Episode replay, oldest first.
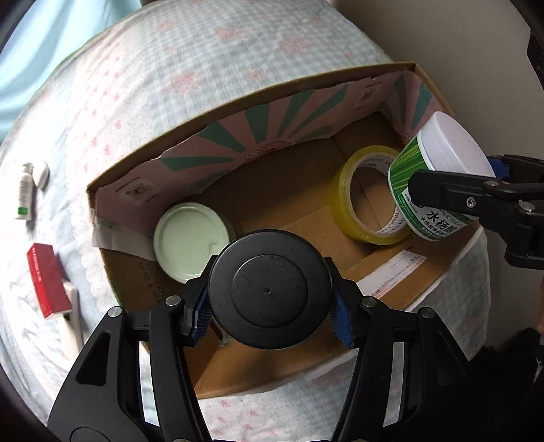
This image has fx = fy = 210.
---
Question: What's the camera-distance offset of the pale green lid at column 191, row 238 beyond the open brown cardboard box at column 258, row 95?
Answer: 1.5 in

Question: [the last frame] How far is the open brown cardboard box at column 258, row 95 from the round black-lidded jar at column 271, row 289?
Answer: 4.5 in

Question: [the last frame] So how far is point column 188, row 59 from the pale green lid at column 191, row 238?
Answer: 10.2 in

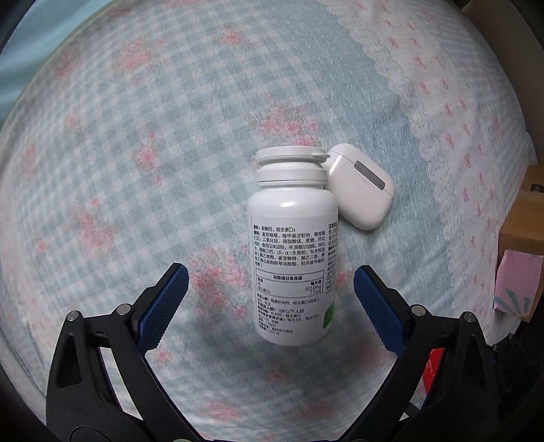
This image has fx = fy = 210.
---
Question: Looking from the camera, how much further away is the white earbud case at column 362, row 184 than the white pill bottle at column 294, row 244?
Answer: 1.3 in

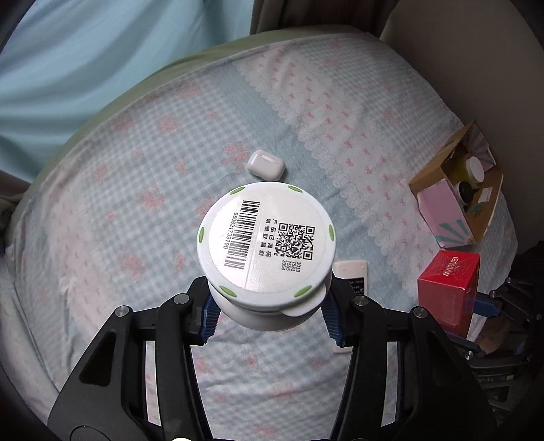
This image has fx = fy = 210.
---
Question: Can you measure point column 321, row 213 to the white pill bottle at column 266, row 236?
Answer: 0.9 in

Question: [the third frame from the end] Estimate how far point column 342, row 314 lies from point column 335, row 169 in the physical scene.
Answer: 6.8 in

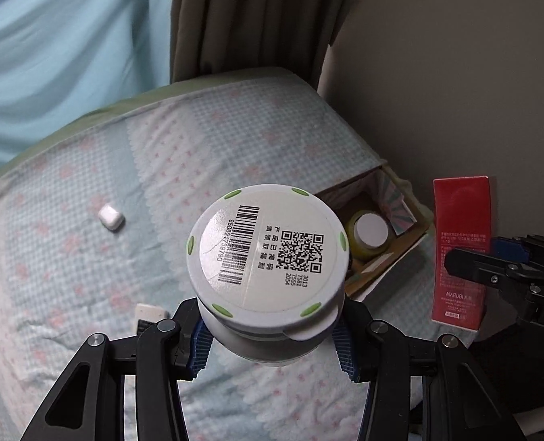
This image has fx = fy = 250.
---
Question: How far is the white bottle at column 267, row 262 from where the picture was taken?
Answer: 2.7 in

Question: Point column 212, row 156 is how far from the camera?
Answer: 21.4 in

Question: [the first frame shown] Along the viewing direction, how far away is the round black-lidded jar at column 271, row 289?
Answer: 3.0 in

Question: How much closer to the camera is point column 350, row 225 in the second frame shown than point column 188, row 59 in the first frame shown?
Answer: 3.6 in

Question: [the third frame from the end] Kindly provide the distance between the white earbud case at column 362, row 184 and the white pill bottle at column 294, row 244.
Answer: 2.6 in

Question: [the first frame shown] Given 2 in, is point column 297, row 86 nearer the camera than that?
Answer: no

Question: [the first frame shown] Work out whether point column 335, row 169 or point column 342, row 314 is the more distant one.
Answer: point column 335, row 169

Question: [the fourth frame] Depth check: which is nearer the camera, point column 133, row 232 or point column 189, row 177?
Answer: point column 133, row 232

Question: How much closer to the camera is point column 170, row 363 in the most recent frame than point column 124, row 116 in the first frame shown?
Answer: 6.2 in

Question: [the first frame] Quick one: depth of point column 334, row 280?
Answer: 3.6 in

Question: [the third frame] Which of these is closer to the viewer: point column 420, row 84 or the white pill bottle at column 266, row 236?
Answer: the white pill bottle at column 266, row 236

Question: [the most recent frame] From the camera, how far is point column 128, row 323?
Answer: 14.2 in

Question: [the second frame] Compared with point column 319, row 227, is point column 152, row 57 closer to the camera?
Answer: no

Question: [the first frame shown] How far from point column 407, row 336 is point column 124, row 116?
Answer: 13.9 in

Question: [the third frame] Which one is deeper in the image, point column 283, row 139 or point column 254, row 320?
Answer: point column 283, row 139

